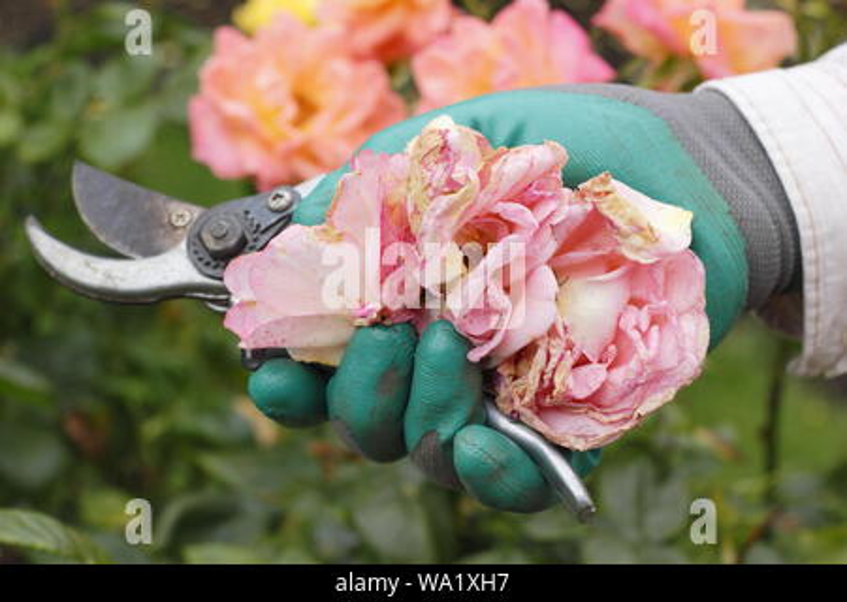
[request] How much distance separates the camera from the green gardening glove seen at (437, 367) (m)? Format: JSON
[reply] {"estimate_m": 0.609}
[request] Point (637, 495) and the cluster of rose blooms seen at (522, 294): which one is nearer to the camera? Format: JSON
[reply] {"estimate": "cluster of rose blooms seen at (522, 294)"}
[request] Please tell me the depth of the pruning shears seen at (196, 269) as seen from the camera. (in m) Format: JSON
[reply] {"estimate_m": 0.670}
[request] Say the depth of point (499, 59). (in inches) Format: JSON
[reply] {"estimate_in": 30.8}
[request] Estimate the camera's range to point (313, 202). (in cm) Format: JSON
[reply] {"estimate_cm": 66.2}
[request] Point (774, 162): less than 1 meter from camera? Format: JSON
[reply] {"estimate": true}
